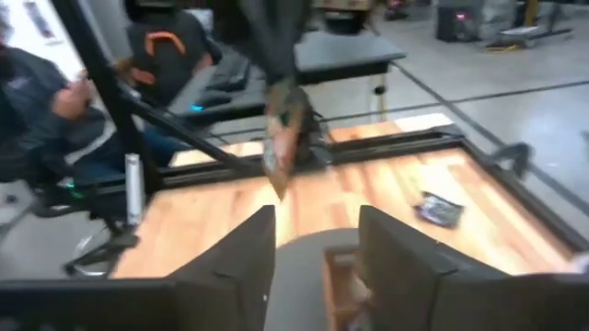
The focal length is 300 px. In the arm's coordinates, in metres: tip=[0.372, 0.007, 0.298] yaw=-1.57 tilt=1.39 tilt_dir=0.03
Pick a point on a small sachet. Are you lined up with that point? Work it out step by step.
Small sachet: at (275, 158)
Where the gripper would land, going straight down: below the image
Error right in the image ≈ -0.022 m
Error up in the image ≈ 0.064 m
Image right, in the arm's axes = (cos(yaw), sin(yaw)) = (cos(-1.57), sin(-1.57)) = (0.001, -1.000)
Image up, in the arm's axes = (-sin(yaw), cos(yaw)) = (1.000, 0.001)
Move = error right * image right + error up * image up = -0.022 * (0.001, -1.000) + 0.064 * (1.000, 0.001) = (0.064, 0.022) m
Target = tip + move = (0.372, 0.007) + (0.064, 0.022) = (0.436, 0.029) m
Distance to move = sqrt(0.064^2 + 0.022^2) = 0.068 m
Lined up (within 0.02 m)? 0.068 >= 0.02, so no
